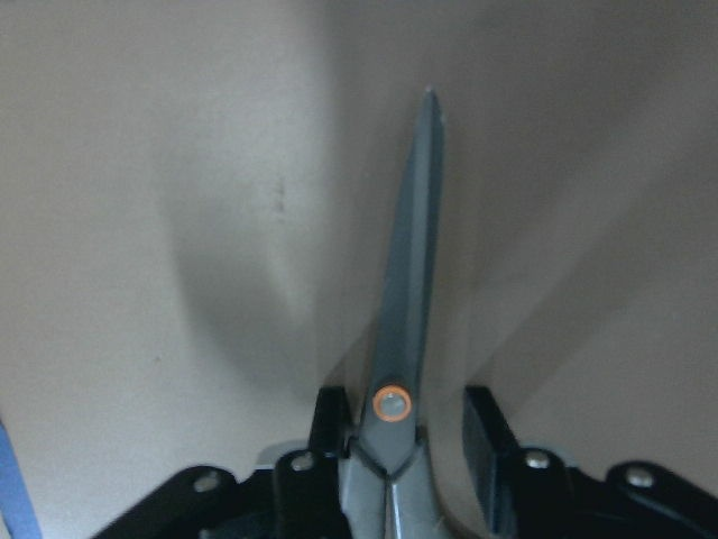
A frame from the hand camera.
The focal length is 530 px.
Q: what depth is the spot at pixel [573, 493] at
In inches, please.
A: approximately 4 inches
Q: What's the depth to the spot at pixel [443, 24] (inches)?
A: approximately 5 inches
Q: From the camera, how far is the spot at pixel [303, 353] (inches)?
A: approximately 6 inches
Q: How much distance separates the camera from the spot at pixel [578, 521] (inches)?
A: approximately 3 inches
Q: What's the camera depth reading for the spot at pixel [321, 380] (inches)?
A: approximately 6 inches
